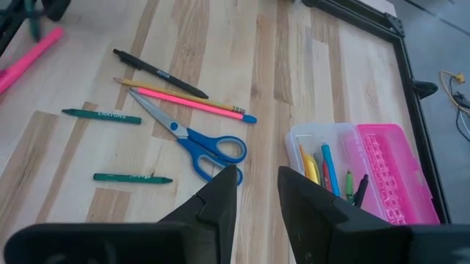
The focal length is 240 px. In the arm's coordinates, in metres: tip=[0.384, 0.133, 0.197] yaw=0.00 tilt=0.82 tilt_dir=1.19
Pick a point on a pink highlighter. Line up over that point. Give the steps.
Pink highlighter: at (12, 73)
Going straight down, the gripper lands at: (180, 208)
Gap right in the image ≈ -0.206 m
Gap up in the image ≈ 0.142 m
Image right, in the arm's axes = (cos(yaw), sin(yaw)) = (cos(0.00), sin(0.00)) = (1.000, 0.000)
Image up, in the arm's axes = (-sin(yaw), cos(yaw)) = (0.000, 1.000)
Move = gap right × image right + gap up × image up = -0.206 × (1.000, 0.000) + 0.142 × (0.000, 1.000) = (-0.206, 0.142) m
New position = tip + move = (0.384, 0.133) + (-0.206, 0.142) = (0.178, 0.275) m
Length of the move = √((-0.206)² + 0.142²) = 0.250 m
Lined up already (within 0.02 m)? 0.250 ≥ 0.02, so no
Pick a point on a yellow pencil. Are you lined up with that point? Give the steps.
Yellow pencil: at (126, 81)
Going straight down, the gripper lands at: (180, 208)
Gap right in the image ≈ -0.086 m
Gap up in the image ≈ 0.160 m
Image right, in the arm's axes = (cos(yaw), sin(yaw)) = (cos(0.00), sin(0.00)) = (1.000, 0.000)
Image up, in the arm's axes = (-sin(yaw), cos(yaw)) = (0.000, 1.000)
Move = gap right × image right + gap up × image up = -0.086 × (1.000, 0.000) + 0.160 × (0.000, 1.000) = (-0.086, 0.160) m
New position = tip + move = (0.384, 0.133) + (-0.086, 0.160) = (0.298, 0.293) m
Length of the move = √((-0.086)² + 0.160²) = 0.182 m
Lined up (within 0.02 m)? 0.182 ≥ 0.02, so no
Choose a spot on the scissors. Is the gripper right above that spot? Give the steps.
Scissors: at (201, 145)
Going straight down, the gripper lands at: (180, 208)
Gap right in the image ≈ 0.021 m
Gap up in the image ≈ 0.082 m
Image right, in the arm's axes = (cos(yaw), sin(yaw)) = (cos(0.00), sin(0.00)) = (1.000, 0.000)
Image up, in the arm's axes = (-sin(yaw), cos(yaw)) = (0.000, 1.000)
Move = gap right × image right + gap up × image up = 0.021 × (1.000, 0.000) + 0.082 × (0.000, 1.000) = (0.021, 0.082) m
New position = tip + move = (0.384, 0.133) + (0.021, 0.082) = (0.405, 0.215) m
Length of the move = √(0.021² + 0.082²) = 0.085 m
Lined up (within 0.02 m)? 0.085 ≥ 0.02, so no
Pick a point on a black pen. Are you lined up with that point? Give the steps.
Black pen: at (129, 59)
Going straight down, the gripper lands at: (180, 208)
Gap right in the image ≈ -0.088 m
Gap up in the image ≈ 0.194 m
Image right, in the arm's axes = (cos(yaw), sin(yaw)) = (cos(0.00), sin(0.00)) = (1.000, 0.000)
Image up, in the arm's axes = (-sin(yaw), cos(yaw)) = (0.000, 1.000)
Move = gap right × image right + gap up × image up = -0.088 × (1.000, 0.000) + 0.194 × (0.000, 1.000) = (-0.088, 0.194) m
New position = tip + move = (0.384, 0.133) + (-0.088, 0.194) = (0.296, 0.327) m
Length of the move = √((-0.088)² + 0.194²) = 0.213 m
Lined up (within 0.02 m)? 0.213 ≥ 0.02, so no
